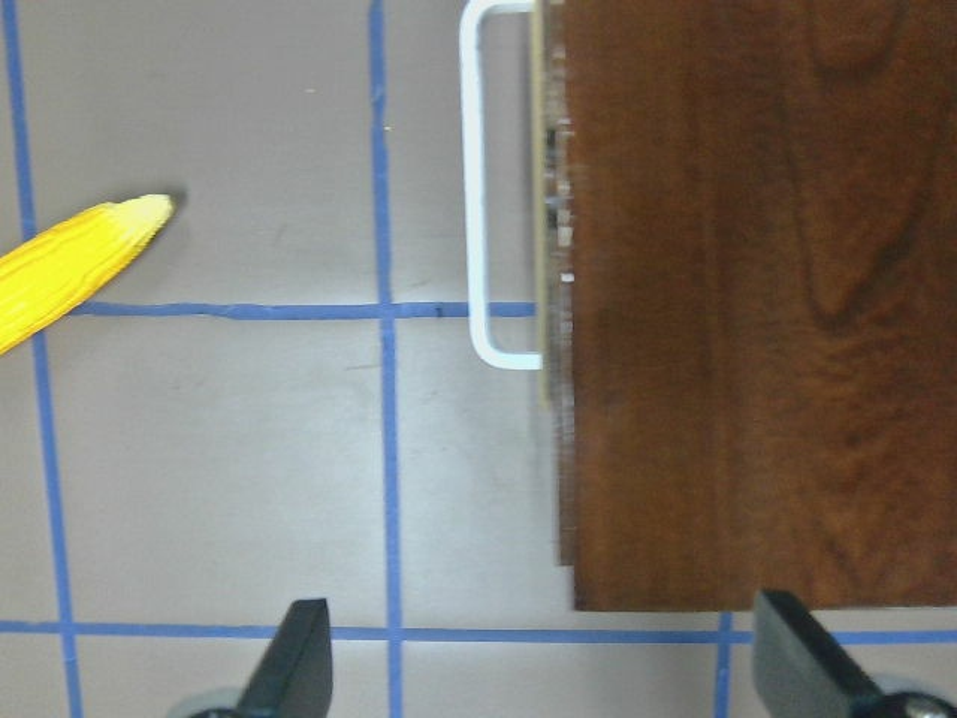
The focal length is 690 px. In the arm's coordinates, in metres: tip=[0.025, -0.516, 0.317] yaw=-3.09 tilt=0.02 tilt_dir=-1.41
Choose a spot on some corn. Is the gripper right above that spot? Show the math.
Corn: pixel (54, 269)
Spot straight below the gripper: (505, 398)
Error right in the picture ≈ -0.277 m
Error up in the picture ≈ 0.094 m
Picture right, in the arm's axes = (cos(yaw), sin(yaw)) = (cos(-3.09), sin(-3.09)) = (-0.999, -0.052)
Picture up, in the arm's axes = (-sin(yaw), cos(yaw)) = (0.052, -0.999)
Move = error right × picture right + error up × picture up = -0.277 × (-0.999, -0.052) + 0.094 × (0.052, -0.999) = (0.282, -0.080) m
New position = tip + move = (0.025, -0.516) + (0.282, -0.080) = (0.307, -0.596) m
Distance to move = √(0.282² + (-0.080)²) = 0.293 m
Lined up (within 0.02 m)? 0.293 ≥ 0.02, so no
